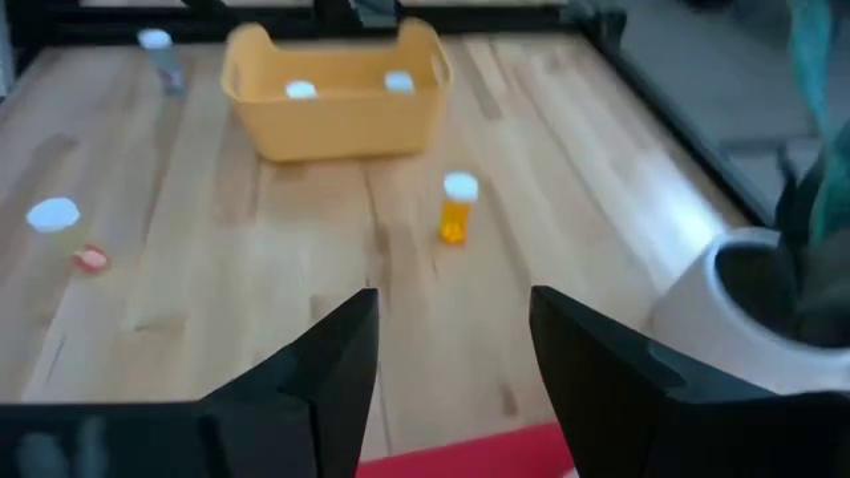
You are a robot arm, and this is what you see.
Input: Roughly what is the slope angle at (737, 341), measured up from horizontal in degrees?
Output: 90 degrees
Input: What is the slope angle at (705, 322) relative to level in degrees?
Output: 89 degrees
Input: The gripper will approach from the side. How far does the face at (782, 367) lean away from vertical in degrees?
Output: 1 degree
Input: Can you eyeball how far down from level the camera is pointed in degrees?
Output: 50 degrees
